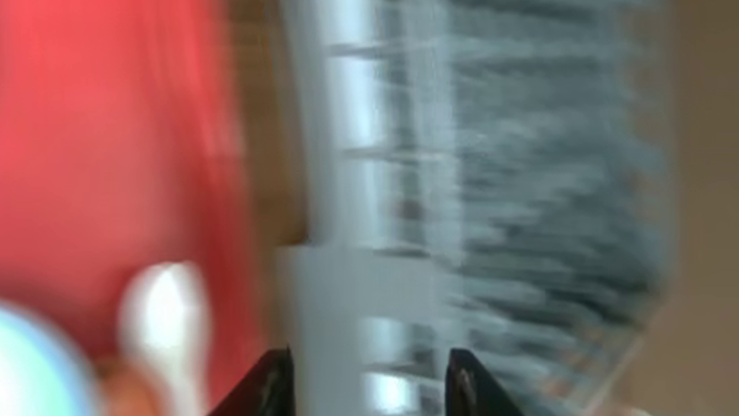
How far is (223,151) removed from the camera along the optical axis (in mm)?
282

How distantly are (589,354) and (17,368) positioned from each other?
43.3cm

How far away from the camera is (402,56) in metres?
0.272

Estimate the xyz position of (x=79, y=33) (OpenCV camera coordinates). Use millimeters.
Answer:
(-118, -71, 232)

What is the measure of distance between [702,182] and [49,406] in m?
0.796

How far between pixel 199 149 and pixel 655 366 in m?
0.814

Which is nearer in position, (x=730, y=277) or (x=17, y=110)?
(x=17, y=110)

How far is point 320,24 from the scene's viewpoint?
0.285 meters

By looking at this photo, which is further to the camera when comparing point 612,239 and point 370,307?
point 612,239

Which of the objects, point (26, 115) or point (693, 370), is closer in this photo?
point (26, 115)

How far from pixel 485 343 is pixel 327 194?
0.205 meters

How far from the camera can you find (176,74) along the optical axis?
0.267 m

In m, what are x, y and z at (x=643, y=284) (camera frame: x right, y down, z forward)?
(0.306, 0.084, 0.652)

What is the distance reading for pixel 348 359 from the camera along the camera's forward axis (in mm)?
325

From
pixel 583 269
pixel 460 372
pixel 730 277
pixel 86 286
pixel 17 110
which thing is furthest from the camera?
pixel 730 277

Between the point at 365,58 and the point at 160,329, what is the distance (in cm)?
15.7

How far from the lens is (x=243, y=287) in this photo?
0.293 m

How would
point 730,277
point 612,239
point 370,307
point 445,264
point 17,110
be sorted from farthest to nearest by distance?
point 730,277
point 612,239
point 370,307
point 445,264
point 17,110

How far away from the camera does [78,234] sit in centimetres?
23.6

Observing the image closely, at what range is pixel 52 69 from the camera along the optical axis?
0.225 metres

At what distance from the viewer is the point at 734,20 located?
0.701 m

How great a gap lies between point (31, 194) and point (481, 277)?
328 mm

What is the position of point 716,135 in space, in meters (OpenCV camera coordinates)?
(0.453, -0.095, 0.746)
